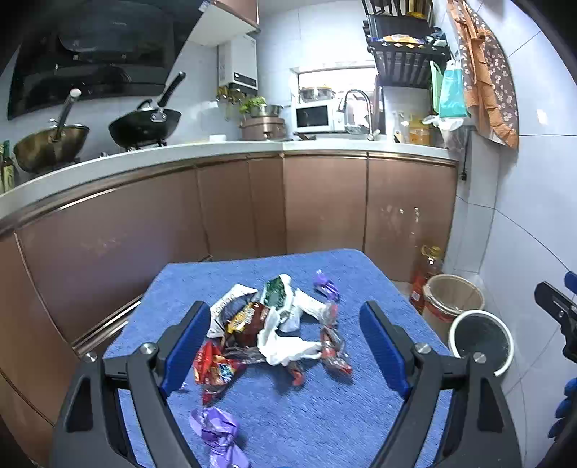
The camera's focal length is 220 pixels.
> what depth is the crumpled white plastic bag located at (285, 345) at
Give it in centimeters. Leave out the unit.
28.7
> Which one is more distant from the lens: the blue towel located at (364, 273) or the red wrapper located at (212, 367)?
blue towel
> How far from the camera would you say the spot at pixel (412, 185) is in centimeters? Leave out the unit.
90.0
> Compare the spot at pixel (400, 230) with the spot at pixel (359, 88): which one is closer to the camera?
spot at pixel (400, 230)
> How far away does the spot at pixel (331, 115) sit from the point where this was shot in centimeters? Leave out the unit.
137.9
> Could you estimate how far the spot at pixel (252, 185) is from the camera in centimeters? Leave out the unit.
95.1
